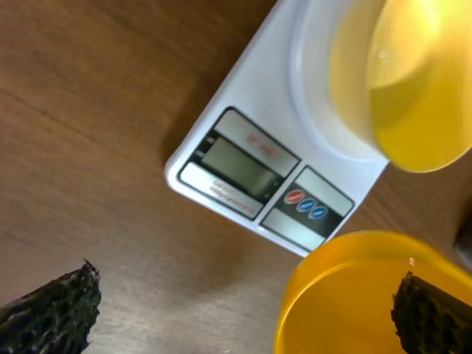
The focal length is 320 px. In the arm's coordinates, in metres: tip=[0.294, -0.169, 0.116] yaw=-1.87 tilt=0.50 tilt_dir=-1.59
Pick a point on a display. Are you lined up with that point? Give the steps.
Display: at (226, 158)
Where the gripper would land: (156, 173)
Offset right in the picture ≈ 0.040 m
Offset up in the picture ≈ 0.009 m
Picture right, in the arm's axes = (cos(yaw), sin(yaw)) = (cos(-1.87), sin(-1.87)) = (-0.295, -0.956)
Picture up, in the arm's axes = (-sin(yaw), cos(yaw)) = (0.956, -0.295)
Move = offset right · picture right + offset up · picture up = 0.040 · (-0.295, -0.956) + 0.009 · (0.956, -0.295) = (-0.003, -0.041) m
Target = tip + move = (0.294, -0.169) + (-0.003, -0.041) = (0.291, -0.210) m
Length of the move = √((-0.003)² + (-0.041)²) = 0.041 m
Lined up (within 0.02 m)? 0.041 ≥ 0.02, so no
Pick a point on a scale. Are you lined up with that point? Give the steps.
Scale: at (264, 165)
Where the gripper would land: (156, 173)
Offset right in the picture ≈ 0.066 m
Offset up in the picture ≈ 0.003 m
Picture right, in the arm's axes = (cos(yaw), sin(yaw)) = (cos(-1.87), sin(-1.87)) = (-0.295, -0.956)
Picture up, in the arm's axes = (-sin(yaw), cos(yaw)) = (0.956, -0.295)
Move = offset right · picture right + offset up · picture up = 0.066 · (-0.295, -0.956) + 0.003 · (0.956, -0.295) = (-0.017, -0.064) m
Target = tip + move = (0.294, -0.169) + (-0.017, -0.064) = (0.277, -0.233) m
Length of the move = √((-0.017)² + (-0.064)²) = 0.066 m
Lined up (within 0.02 m)? 0.066 ≥ 0.02, so no
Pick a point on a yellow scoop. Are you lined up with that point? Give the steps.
Yellow scoop: at (446, 42)
Where the gripper would land: (156, 173)
Offset right in the picture ≈ 0.182 m
Offset up in the picture ≈ 0.081 m
Picture right, in the arm's axes = (cos(yaw), sin(yaw)) = (cos(-1.87), sin(-1.87)) = (-0.295, -0.956)
Picture up, in the arm's axes = (-sin(yaw), cos(yaw)) = (0.956, -0.295)
Move = offset right · picture right + offset up · picture up = 0.182 · (-0.295, -0.956) + 0.081 · (0.956, -0.295) = (0.024, -0.198) m
Target = tip + move = (0.294, -0.169) + (0.024, -0.198) = (0.318, -0.367) m
Length of the move = √(0.024² + (-0.198)²) = 0.199 m
Lined up (within 0.02 m)? 0.199 ≥ 0.02, so no
